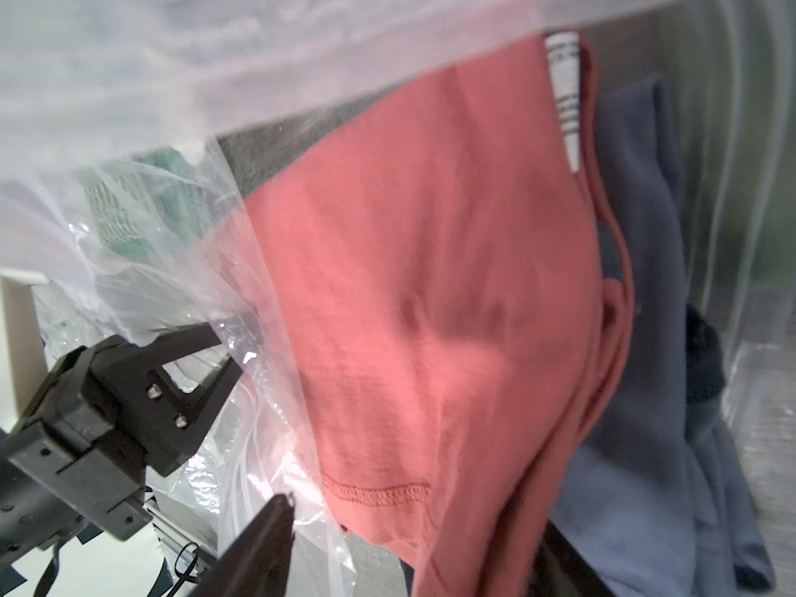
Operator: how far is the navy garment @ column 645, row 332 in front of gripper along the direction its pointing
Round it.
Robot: Approximately 0.02 metres.
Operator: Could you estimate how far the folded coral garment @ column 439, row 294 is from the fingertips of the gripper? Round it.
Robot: Estimated at 0.06 metres.
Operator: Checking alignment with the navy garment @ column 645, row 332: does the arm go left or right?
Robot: The navy garment @ column 645, row 332? right.
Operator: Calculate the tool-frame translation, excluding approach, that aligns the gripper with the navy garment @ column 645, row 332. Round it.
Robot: The gripper should go 0.06 metres to the right and 0.04 metres up.
